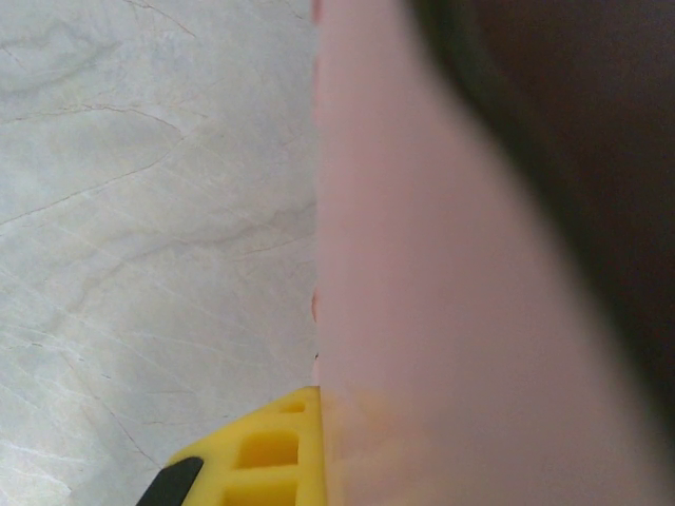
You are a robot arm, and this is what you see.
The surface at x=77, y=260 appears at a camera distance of 22.3 cm.
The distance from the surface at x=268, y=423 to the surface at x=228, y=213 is 17.8 cm.
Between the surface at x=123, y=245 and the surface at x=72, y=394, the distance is 8.5 cm.
